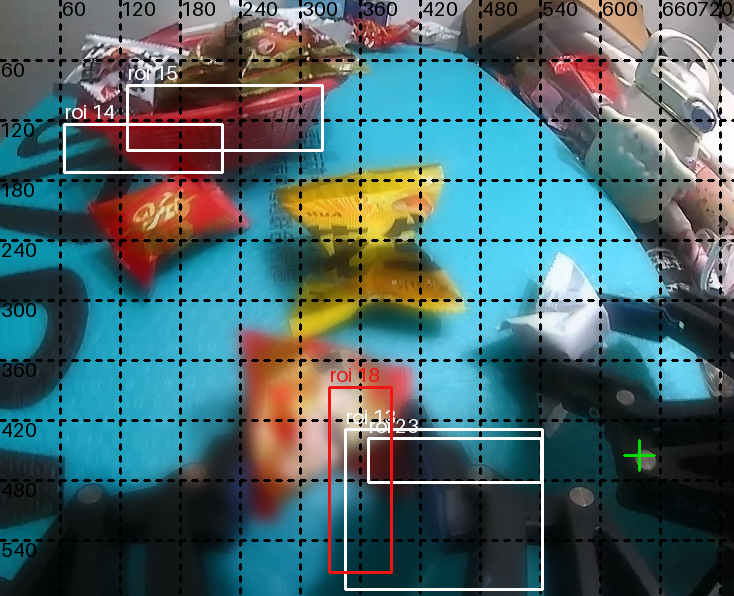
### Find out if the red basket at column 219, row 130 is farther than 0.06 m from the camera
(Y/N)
Y

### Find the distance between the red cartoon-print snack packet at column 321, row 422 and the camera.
0.092 m

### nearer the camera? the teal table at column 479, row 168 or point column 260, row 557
point column 260, row 557

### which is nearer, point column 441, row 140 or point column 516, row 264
point column 516, row 264

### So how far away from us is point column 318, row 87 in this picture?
0.156 m

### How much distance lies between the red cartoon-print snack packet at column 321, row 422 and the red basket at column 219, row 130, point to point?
0.135 m

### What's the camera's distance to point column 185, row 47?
0.177 m

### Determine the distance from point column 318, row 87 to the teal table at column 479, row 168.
0.133 m

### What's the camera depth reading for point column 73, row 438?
0.095 m

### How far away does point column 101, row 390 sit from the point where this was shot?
0.110 m

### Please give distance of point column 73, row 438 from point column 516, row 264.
0.231 m

